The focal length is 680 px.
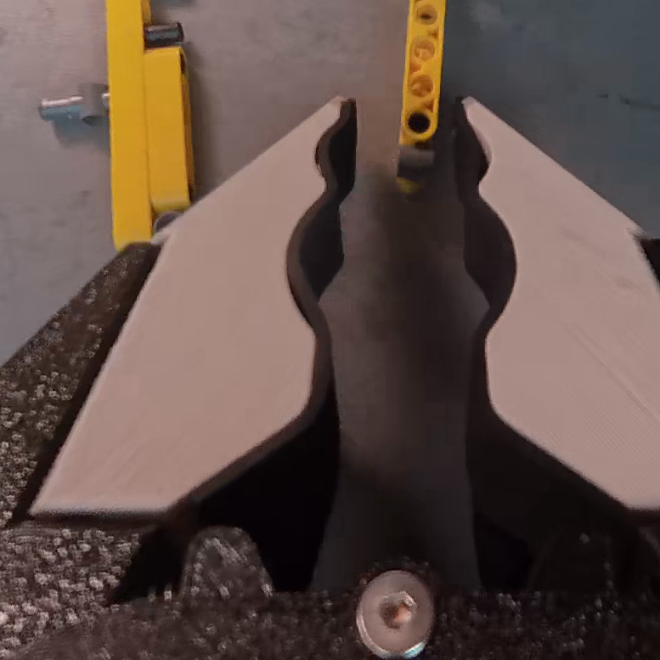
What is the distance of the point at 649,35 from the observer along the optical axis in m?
0.153

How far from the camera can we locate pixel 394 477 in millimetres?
152

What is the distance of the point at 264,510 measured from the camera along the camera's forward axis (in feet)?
0.249

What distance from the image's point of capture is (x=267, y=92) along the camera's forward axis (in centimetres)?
15.9

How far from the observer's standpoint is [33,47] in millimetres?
163

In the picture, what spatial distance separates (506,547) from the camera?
0.488 feet
